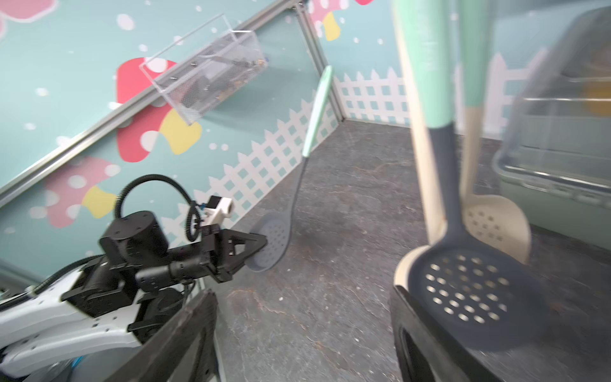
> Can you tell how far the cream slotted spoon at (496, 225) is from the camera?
Approximately 23.9 cm.
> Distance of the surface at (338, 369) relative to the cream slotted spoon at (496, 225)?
Approximately 29.0 cm.
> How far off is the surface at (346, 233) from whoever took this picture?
Approximately 49.1 cm.
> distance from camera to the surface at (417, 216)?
Approximately 43.7 cm.
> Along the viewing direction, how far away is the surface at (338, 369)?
Approximately 33.0 cm.
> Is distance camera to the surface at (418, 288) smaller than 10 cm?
No.
